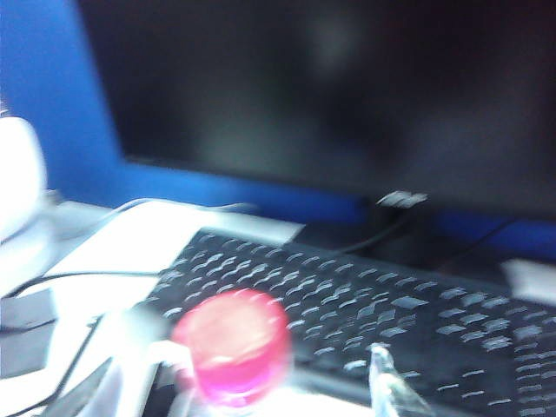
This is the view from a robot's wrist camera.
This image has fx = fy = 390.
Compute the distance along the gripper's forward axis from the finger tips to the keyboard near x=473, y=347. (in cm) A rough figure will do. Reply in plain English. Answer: Measured along the approach axis, the fingertips are short of the keyboard near x=473, y=347 by 17 cm.
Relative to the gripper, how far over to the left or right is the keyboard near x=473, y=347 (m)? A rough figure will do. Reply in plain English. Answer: To line the gripper up with the keyboard near x=473, y=347, it needs to move 0.17 m right.
